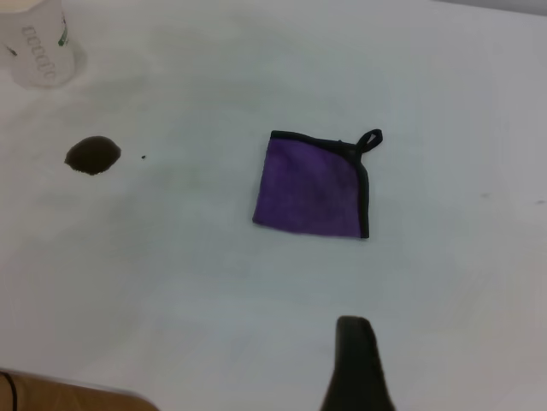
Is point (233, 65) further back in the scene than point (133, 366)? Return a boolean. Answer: true
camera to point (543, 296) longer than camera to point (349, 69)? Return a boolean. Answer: false
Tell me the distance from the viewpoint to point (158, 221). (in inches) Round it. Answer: 21 inches
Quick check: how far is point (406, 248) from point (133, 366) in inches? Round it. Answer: 11 inches
